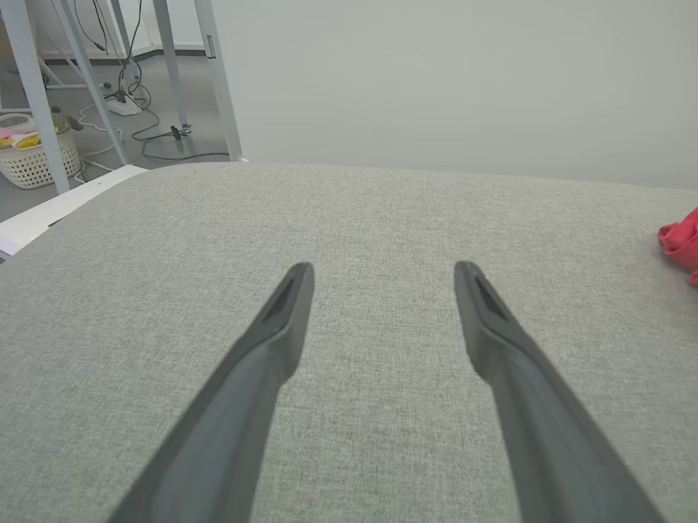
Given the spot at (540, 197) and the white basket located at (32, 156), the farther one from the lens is the white basket located at (32, 156).
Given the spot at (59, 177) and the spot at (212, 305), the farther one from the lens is the spot at (59, 177).
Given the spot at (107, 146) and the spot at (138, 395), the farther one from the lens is the spot at (107, 146).
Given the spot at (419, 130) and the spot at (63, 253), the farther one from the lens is the spot at (419, 130).
